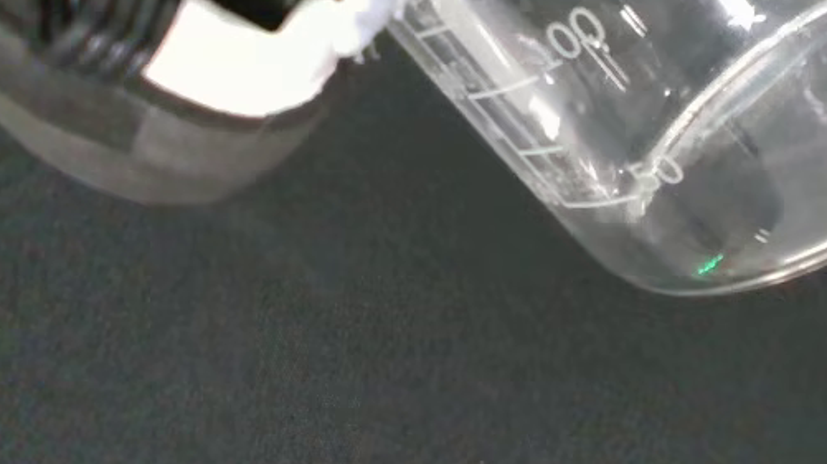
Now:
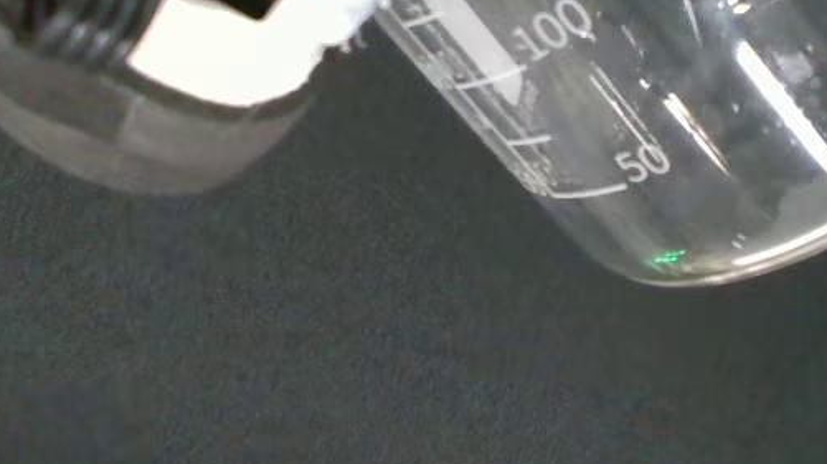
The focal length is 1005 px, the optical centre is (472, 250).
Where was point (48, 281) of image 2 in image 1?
[131, 398]
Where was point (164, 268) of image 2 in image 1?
[246, 384]
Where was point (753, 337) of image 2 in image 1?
out of view
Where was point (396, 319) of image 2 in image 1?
[489, 442]
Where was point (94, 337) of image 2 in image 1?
[176, 458]
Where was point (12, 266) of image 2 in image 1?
[96, 382]
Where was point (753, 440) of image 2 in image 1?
out of view
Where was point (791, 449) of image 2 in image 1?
out of view
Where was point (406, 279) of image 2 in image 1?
[498, 398]
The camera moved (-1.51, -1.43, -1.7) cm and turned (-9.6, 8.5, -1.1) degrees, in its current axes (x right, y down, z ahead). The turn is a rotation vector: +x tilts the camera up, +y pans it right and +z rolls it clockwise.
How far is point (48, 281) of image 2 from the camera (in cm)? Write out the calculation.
Same point in image 1: (131, 398)
Lens distortion: small
Corrected for the turn = (131, 398) rotated by (9.6, -8.5, 1.1) degrees = (-42, 224)
Parallax in x = -42 - 48 = -90 px
Pixels from centre = -42 - 472 = -514 px
Depth = (focal length * move right - pixels from centre * move ahead) / parallax = (1005 * (-1.51) - (-514) * (-1.7)) / (-90) = (-1517.55 - 873.8) / (-90) = -2391.35 / (-90) = 26.6 cm
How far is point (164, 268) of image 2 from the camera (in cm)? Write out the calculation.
Same point in image 1: (246, 384)
Lens distortion: small
Corrected for the turn = (246, 384) rotated by (9.6, -8.5, 1.1) degrees = (84, 211)
Parallax in x = 84 - 164 = -80 px
Pixels from centre = 84 - 472 = -388 px
Depth = (focal length * move right - pixels from centre * move ahead) / parallax = (1005 * (-1.51) - (-388) * (-1.7)) / (-80) = (-1517.55 - 659.6) / (-80) = -2177.15 / (-80) = 27.2 cm
